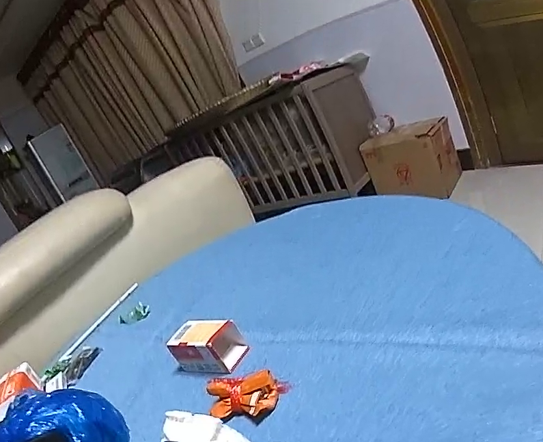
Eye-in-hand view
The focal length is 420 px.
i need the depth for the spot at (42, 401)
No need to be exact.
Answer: That's 7 in.
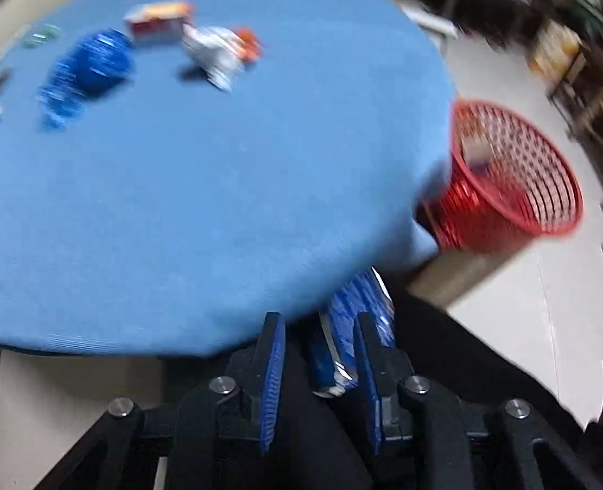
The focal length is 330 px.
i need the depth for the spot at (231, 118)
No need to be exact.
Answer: That's 11 in.
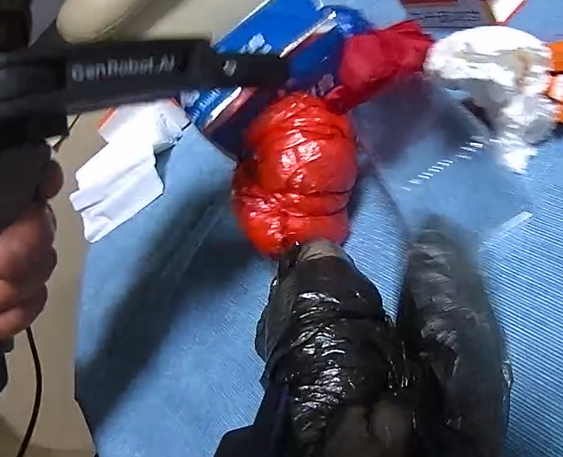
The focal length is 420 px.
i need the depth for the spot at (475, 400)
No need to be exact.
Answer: That's 4 in.
